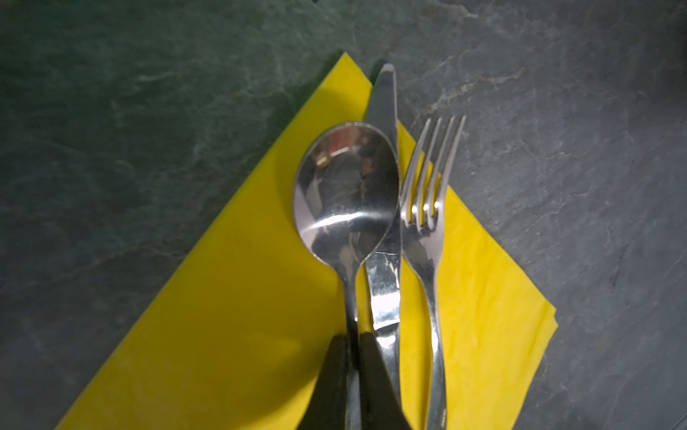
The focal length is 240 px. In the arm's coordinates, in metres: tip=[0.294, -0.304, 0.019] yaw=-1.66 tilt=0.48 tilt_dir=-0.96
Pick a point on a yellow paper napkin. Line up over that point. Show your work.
Yellow paper napkin: pixel (242, 316)
Going straight down, the gripper lands at: (342, 345)
Gap right in the picture ≈ -0.036 m
Gap up in the picture ≈ 0.021 m
Picture right, in the arm's axes = (cos(yaw), sin(yaw)) = (cos(-1.66), sin(-1.66)) = (-0.089, -0.996)
Picture up, in the arm's axes = (-sin(yaw), cos(yaw)) = (0.996, -0.089)
Move = gap right · picture right + gap up · picture up = -0.036 · (-0.089, -0.996) + 0.021 · (0.996, -0.089) = (0.024, 0.034) m
New position = tip + move = (0.294, -0.304) + (0.024, 0.034) = (0.318, -0.270) m
Distance to move = √(0.024² + 0.034²) = 0.042 m
Lined up before moving (within 0.02 m)? 0.042 ≥ 0.02, so no
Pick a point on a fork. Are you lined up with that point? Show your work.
Fork: pixel (428, 223)
Going straight down, the gripper lands at: (342, 345)
Gap right in the picture ≈ 0.037 m
Gap up in the picture ≈ 0.045 m
Picture right, in the arm's axes = (cos(yaw), sin(yaw)) = (cos(-1.66), sin(-1.66)) = (-0.089, -0.996)
Picture up, in the arm's axes = (-sin(yaw), cos(yaw)) = (0.996, -0.089)
Move = gap right · picture right + gap up · picture up = 0.037 · (-0.089, -0.996) + 0.045 · (0.996, -0.089) = (0.042, -0.041) m
New position = tip + move = (0.294, -0.304) + (0.042, -0.041) = (0.336, -0.345) m
Distance to move = √(0.042² + (-0.041)²) = 0.059 m
Lined up (within 0.02 m)? 0.059 ≥ 0.02, so no
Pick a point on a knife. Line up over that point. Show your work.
Knife: pixel (385, 104)
Going straight down, the gripper lands at: (342, 345)
Gap right in the picture ≈ 0.014 m
Gap up in the picture ≈ 0.087 m
Picture right, in the arm's axes = (cos(yaw), sin(yaw)) = (cos(-1.66), sin(-1.66)) = (-0.089, -0.996)
Picture up, in the arm's axes = (-sin(yaw), cos(yaw)) = (0.996, -0.089)
Move = gap right · picture right + gap up · picture up = 0.014 · (-0.089, -0.996) + 0.087 · (0.996, -0.089) = (0.085, -0.022) m
New position = tip + move = (0.294, -0.304) + (0.085, -0.022) = (0.379, -0.326) m
Distance to move = √(0.085² + (-0.022)²) = 0.088 m
Lined up before moving (within 0.02 m)? 0.088 ≥ 0.02, so no
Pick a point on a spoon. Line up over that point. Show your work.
Spoon: pixel (345, 194)
Going straight down, the gripper lands at: (342, 345)
Gap right in the picture ≈ -0.003 m
Gap up in the picture ≈ 0.059 m
Picture right, in the arm's axes = (cos(yaw), sin(yaw)) = (cos(-1.66), sin(-1.66)) = (-0.089, -0.996)
Picture up, in the arm's axes = (-sin(yaw), cos(yaw)) = (0.996, -0.089)
Move = gap right · picture right + gap up · picture up = -0.003 · (-0.089, -0.996) + 0.059 · (0.996, -0.089) = (0.059, -0.002) m
New position = tip + move = (0.294, -0.304) + (0.059, -0.002) = (0.353, -0.306) m
Distance to move = √(0.059² + (-0.002)²) = 0.059 m
Lined up before moving (within 0.02 m)? 0.059 ≥ 0.02, so no
